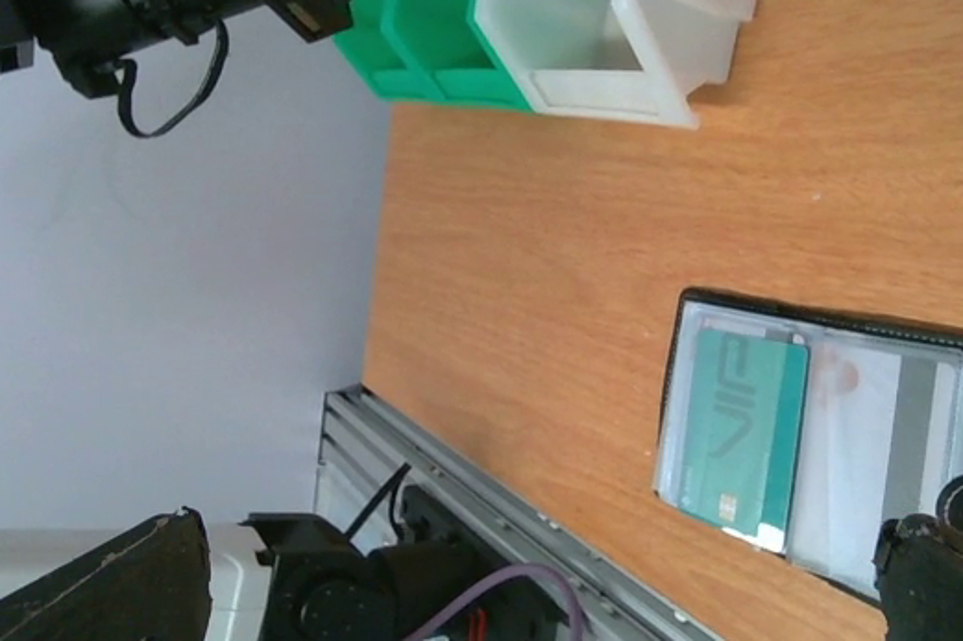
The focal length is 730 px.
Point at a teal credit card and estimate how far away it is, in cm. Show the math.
Pixel: (749, 383)
Edge pixels: (729, 530), (754, 336)
Size in pixels = √((754 − 729)² + (530 − 336)²) = 196 px
True size ≈ 8.4 cm
Distance from the camera = focal length × true size / size in pixels = 730 × 8.4 / 196 = 31.3 cm
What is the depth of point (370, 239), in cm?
74.8
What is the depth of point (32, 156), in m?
0.578
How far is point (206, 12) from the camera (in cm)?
33.4
